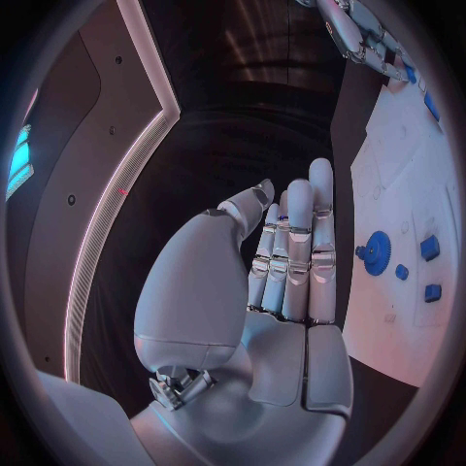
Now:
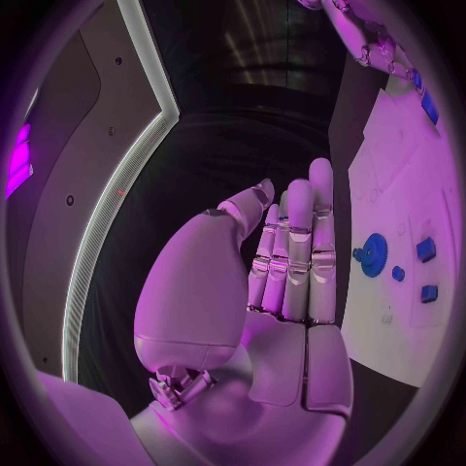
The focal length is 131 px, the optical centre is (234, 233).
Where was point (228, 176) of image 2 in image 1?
[229, 174]
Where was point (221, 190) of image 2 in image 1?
[223, 188]
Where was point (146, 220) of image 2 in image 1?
[147, 219]
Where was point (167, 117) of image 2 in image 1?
[168, 116]
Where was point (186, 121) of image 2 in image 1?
[187, 119]
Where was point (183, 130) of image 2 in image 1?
[184, 128]
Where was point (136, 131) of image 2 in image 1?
[137, 130]
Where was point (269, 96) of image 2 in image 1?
[270, 93]
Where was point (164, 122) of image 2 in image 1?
[165, 121]
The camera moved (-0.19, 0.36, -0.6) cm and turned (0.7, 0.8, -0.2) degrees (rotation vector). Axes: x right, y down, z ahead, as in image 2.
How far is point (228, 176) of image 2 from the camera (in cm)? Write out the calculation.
Match in image 1: (229, 174)
Lens distortion: too large to triangulate
Depth by eye ≈ 83.5 cm
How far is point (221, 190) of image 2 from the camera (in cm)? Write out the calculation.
Match in image 1: (223, 188)
Lens distortion: too large to triangulate
Depth by eye ≈ 81.2 cm
